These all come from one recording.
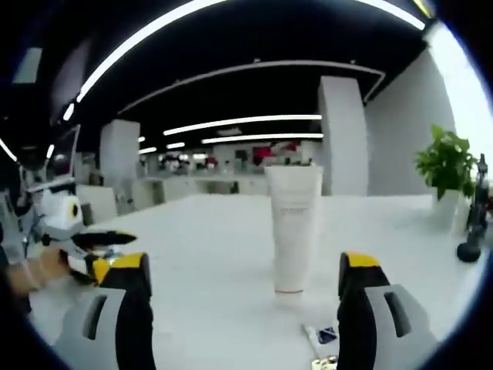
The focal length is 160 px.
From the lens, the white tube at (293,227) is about 16 cm away.
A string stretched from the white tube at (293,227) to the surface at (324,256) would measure 21 cm.
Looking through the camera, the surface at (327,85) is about 214 cm away.
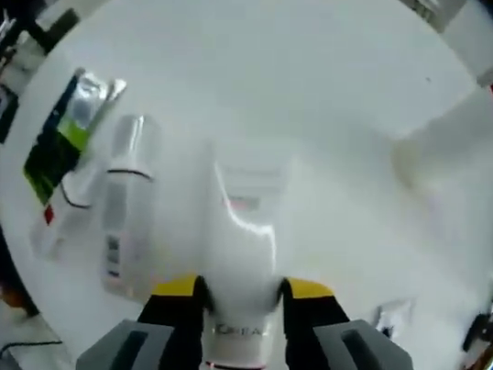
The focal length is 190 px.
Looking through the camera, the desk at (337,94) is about 15 cm away.
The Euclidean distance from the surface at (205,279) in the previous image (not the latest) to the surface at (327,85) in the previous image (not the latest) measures 301 cm.
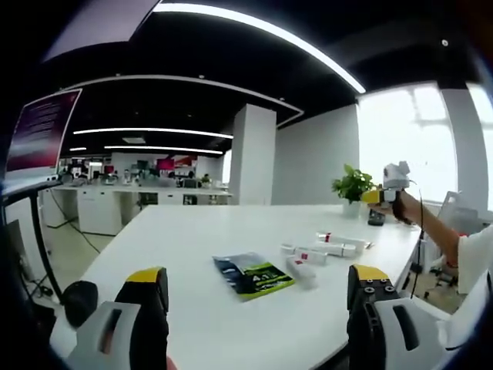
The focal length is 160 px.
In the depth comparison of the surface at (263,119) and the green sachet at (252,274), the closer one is the green sachet at (252,274).
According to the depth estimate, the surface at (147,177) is 414 cm from the camera.
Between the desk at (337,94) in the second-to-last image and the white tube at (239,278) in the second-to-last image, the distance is 17 cm.
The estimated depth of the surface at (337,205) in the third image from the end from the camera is 71 cm.
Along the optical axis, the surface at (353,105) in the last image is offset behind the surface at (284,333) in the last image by 198 cm.
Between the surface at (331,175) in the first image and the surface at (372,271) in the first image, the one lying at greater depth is the surface at (331,175) in the first image.
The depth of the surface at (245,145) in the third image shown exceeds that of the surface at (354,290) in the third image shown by 288 cm.
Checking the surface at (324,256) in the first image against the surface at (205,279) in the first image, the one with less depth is the surface at (205,279) in the first image.
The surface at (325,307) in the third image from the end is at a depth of 16 cm.
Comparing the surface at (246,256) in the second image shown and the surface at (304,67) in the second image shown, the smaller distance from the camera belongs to the surface at (246,256) in the second image shown.
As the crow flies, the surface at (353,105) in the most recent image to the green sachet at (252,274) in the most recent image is 305 cm.
